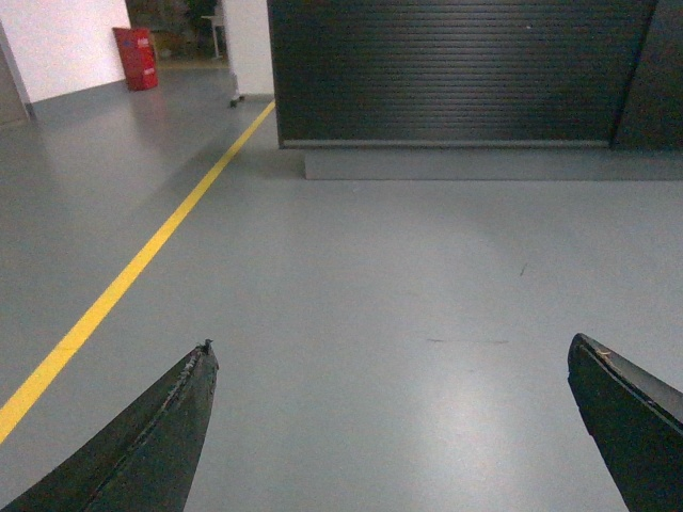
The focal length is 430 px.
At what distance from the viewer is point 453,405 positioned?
0.808m

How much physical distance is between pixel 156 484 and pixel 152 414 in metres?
0.012

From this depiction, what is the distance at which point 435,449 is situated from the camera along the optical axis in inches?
28.96

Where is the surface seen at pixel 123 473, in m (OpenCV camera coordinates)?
(-0.035, 0.032, 0.067)

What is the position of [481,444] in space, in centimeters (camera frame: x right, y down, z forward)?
(22.5, 30.8, 74.0)

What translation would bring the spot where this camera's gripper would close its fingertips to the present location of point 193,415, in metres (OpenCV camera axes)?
(-0.041, 0.008, -0.013)

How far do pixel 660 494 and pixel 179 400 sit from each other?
0.087 meters

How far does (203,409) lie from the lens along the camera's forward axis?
9.2 cm

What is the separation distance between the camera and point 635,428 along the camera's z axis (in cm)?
7.8

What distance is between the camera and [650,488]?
7.6cm

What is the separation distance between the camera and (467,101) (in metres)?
1.725

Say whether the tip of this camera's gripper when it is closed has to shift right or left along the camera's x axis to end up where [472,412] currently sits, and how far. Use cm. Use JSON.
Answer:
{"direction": "right", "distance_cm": 21.5}

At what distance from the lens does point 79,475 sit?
65 millimetres

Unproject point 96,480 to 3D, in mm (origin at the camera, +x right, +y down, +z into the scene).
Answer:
(-38, 32, 64)

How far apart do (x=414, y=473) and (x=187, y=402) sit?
0.704 m

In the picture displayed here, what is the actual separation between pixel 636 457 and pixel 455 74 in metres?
1.817

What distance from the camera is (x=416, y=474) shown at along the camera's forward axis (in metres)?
0.699

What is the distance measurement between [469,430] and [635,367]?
748mm

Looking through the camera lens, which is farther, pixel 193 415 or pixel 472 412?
pixel 472 412

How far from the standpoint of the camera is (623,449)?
8.1cm

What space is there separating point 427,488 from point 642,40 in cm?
178.2
